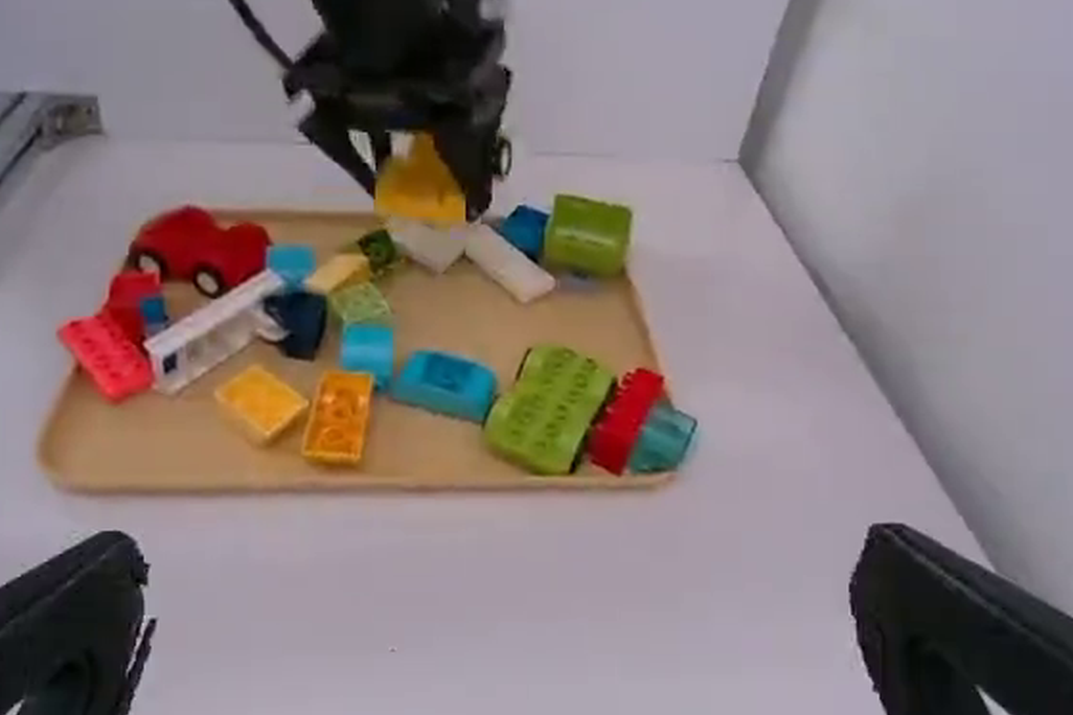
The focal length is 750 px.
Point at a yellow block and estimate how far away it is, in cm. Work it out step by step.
Position in the image: (255, 399)
Endpoints: (238, 421), (280, 379)
Apparent span = √((280 − 238)² + (421 − 379)²) = 59 px
True span ≈ 3.5 cm
Depth = focal length × true span ÷ apparent span = 750 × 3.5 ÷ 59 = 44.5 cm
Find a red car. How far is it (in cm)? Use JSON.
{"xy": [182, 242], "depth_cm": 53.8}
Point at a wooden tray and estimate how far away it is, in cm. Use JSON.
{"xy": [154, 443], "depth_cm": 43.7}
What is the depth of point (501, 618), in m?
0.38
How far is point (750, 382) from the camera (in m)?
0.54
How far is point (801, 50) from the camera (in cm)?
71.7
